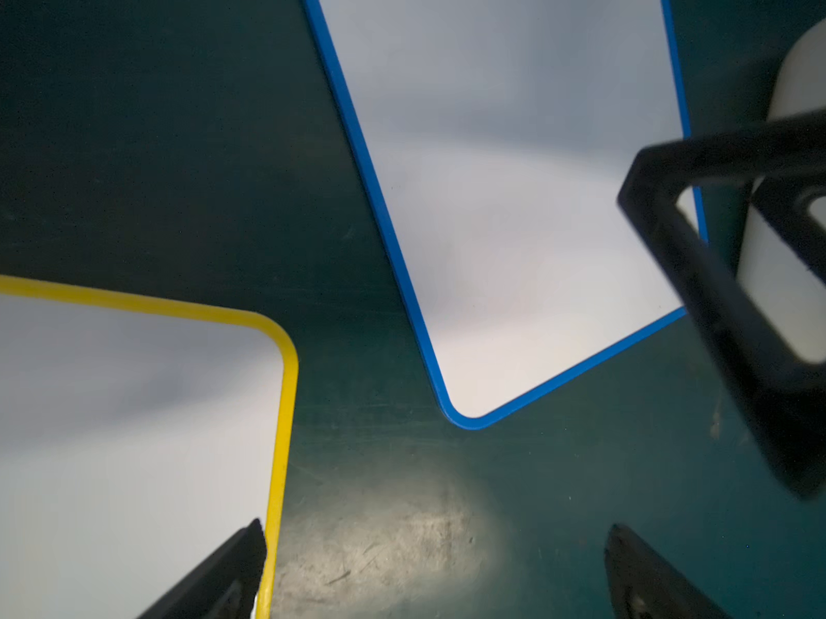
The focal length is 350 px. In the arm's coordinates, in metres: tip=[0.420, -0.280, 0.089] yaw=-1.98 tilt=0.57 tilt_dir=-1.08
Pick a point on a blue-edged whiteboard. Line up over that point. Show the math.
Blue-edged whiteboard: at (505, 101)
Going straight down, the gripper lands at: (376, 442)
Error right in the picture: about 0.064 m
Error up in the picture: about 0.154 m
Picture right, in the arm's axes = (cos(yaw), sin(yaw)) = (cos(-1.98), sin(-1.98)) = (-0.398, -0.917)
Picture up, in the arm's axes = (-sin(yaw), cos(yaw)) = (0.917, -0.398)
Move = error right * picture right + error up * picture up = 0.064 * (-0.398, -0.917) + 0.154 * (0.917, -0.398) = (0.116, -0.120) m
Target = tip + move = (0.420, -0.280) + (0.116, -0.120) = (0.536, -0.400) m
Distance to move = sqrt(0.116^2 + (-0.120)^2) = 0.167 m
Lined up before the move (within 0.02 m)? 0.167 >= 0.02, so no
